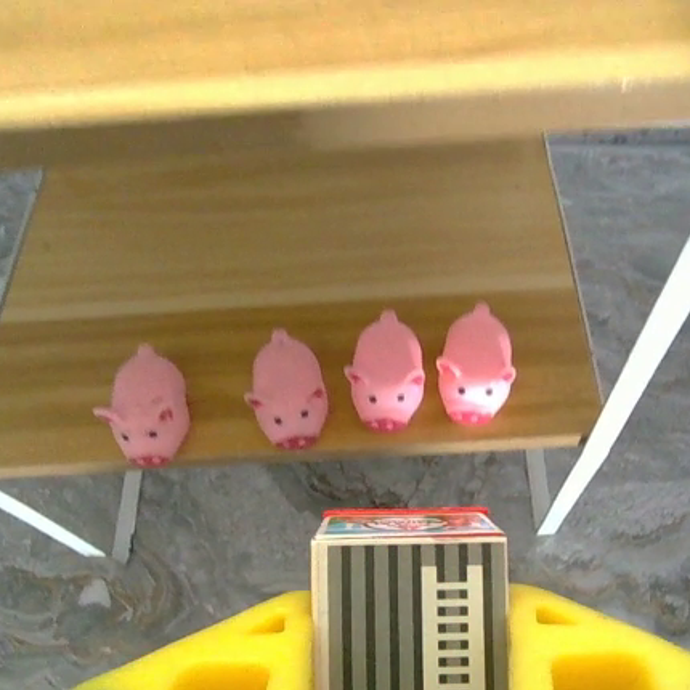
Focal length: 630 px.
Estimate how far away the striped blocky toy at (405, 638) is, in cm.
7.7
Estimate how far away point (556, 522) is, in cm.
38.2
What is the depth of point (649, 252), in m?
0.516
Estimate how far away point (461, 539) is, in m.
0.079
